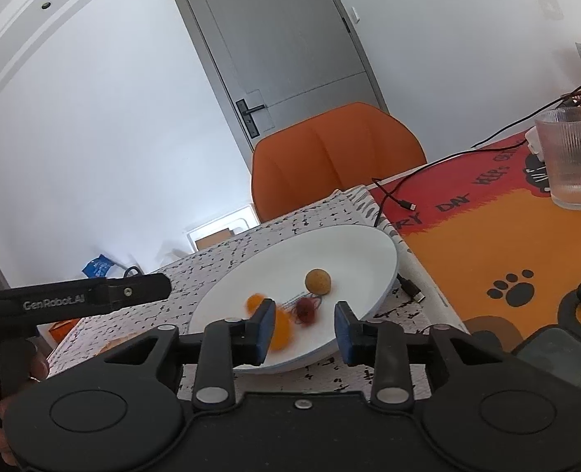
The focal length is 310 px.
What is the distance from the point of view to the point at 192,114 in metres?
1.64

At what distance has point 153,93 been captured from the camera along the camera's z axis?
1.59 metres

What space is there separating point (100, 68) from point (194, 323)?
6.668 ft

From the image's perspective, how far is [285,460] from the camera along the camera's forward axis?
4.0 cm

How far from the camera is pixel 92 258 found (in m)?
1.96

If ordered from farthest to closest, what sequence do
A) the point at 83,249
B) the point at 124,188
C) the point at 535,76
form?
the point at 83,249, the point at 124,188, the point at 535,76

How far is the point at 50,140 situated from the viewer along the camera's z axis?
1622 millimetres

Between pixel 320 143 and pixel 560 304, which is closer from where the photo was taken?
pixel 560 304

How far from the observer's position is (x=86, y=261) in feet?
6.44

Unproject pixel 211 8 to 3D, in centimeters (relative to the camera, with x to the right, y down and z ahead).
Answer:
(-48.4, -134.4, 140.9)

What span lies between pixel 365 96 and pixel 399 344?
5.909 ft

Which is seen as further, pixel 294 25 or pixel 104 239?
pixel 104 239

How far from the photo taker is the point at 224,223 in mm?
1865

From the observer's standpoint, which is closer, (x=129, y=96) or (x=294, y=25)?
(x=294, y=25)

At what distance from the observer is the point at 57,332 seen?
2.02 meters

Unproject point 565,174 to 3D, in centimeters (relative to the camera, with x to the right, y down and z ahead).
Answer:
(28.6, -6.4, 22.0)

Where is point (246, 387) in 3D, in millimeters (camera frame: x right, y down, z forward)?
(-36, 122, 224)

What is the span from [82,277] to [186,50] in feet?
5.95

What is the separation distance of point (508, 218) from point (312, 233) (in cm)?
22.8

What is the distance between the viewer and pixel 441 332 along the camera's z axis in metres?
0.08

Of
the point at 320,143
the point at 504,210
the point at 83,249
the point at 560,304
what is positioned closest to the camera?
the point at 560,304

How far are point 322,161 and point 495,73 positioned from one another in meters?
0.57

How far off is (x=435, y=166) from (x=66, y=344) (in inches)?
31.77
